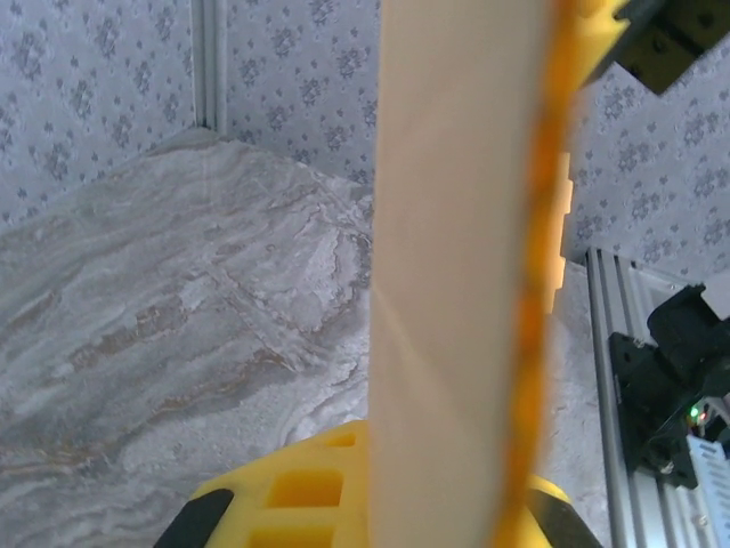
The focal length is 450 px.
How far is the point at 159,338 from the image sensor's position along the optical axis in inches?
17.69

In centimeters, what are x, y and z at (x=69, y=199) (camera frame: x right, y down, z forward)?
(-39.2, -9.8, 57.6)

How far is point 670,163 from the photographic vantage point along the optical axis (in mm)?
654

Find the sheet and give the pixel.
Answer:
(456, 228)

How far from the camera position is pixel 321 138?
0.813 m

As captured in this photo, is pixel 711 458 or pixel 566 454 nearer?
pixel 566 454

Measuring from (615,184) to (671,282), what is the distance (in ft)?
0.636

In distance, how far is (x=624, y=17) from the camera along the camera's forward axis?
0.492 ft

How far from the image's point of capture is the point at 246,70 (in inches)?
30.73

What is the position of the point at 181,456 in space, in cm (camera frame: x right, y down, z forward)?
(-15.7, 15.0, 36.9)

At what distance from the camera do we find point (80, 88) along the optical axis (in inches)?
22.39

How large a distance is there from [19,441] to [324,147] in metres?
0.626

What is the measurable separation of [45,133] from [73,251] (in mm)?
161

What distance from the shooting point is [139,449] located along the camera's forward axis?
14.38 inches

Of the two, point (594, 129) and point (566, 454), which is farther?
point (594, 129)

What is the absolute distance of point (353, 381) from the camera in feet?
1.510

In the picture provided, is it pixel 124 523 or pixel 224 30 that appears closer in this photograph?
pixel 124 523

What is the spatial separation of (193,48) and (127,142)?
0.203 metres
